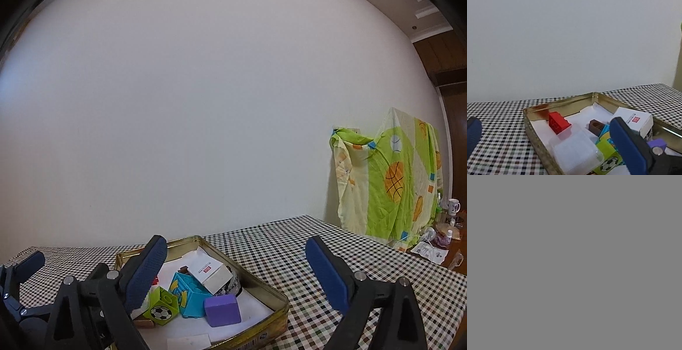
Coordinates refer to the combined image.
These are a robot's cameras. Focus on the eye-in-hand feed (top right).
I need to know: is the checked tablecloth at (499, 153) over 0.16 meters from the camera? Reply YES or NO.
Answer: YES
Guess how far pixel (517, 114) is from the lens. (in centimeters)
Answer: 36.9 centimeters
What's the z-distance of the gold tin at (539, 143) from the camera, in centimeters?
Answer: 21.5 centimeters
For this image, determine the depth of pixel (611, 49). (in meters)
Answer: 0.478 meters
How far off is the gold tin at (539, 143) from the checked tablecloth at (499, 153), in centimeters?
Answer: 8.4 centimeters
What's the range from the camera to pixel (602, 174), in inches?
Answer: 7.6 inches
